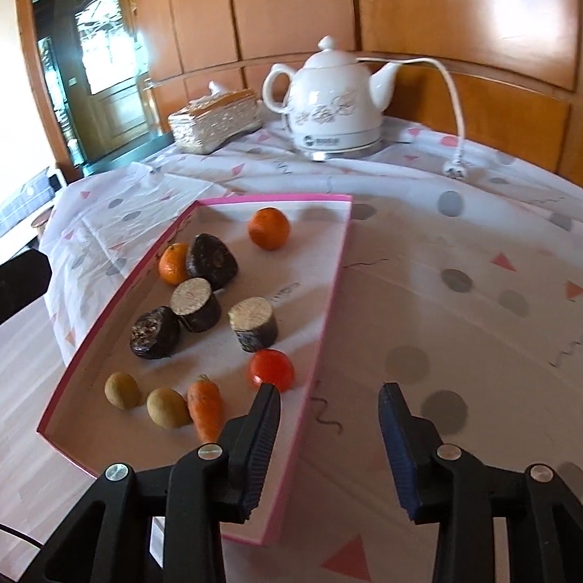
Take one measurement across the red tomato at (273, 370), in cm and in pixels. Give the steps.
True size ~ 2.9 cm
Opposite edges: (247, 367), (294, 373)
Size in the image = sqrt((294 - 247)**2 + (373 - 367)**2) = 47 px
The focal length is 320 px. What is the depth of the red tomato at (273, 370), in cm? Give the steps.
Distance = focal length * true size / size in the image = 320 * 2.9 / 47 = 19.7 cm
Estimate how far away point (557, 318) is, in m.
0.228
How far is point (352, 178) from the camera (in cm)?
36.6
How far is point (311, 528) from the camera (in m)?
0.142
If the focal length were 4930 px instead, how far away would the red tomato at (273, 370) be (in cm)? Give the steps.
Distance = focal length * true size / size in the image = 4930 * 2.9 / 47 = 304.2 cm
